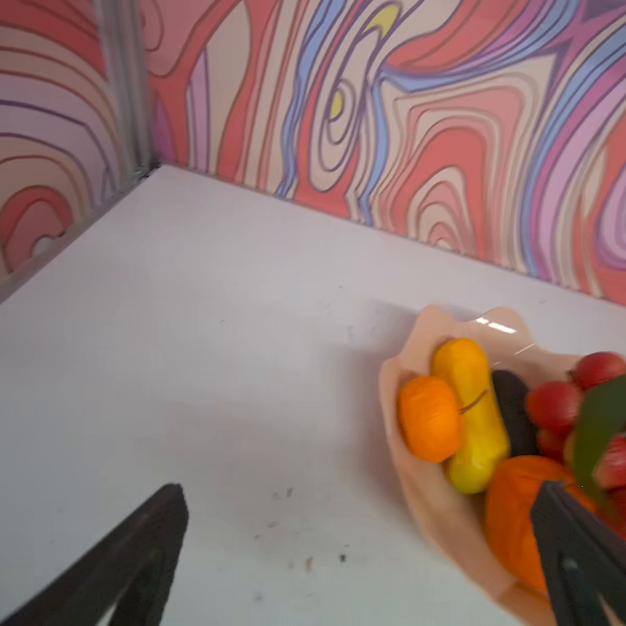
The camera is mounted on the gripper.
- Are the gripper fingertips closer than 28 cm to the large orange at column 522, row 472? (Y/N)
- Y.
- What is the current distance between the fingertips and the yellow elongated fruit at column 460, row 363? (in cm)
- 23.6 cm.
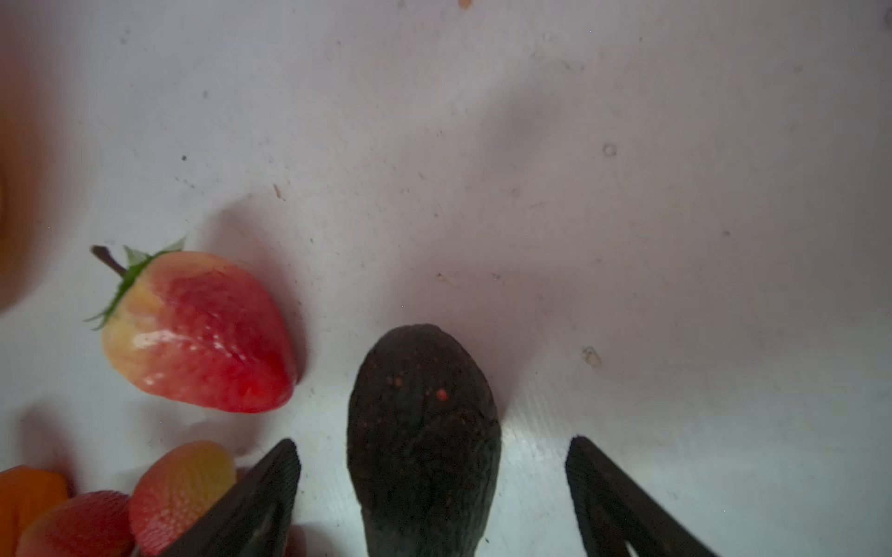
- Are the gripper fingertips closer than 3 cm to the black avocado? (Y/N)
- Y.
- What is the current distance between the fingertips and the strawberry at column 196, row 341? (in cm)
- 9.1 cm.
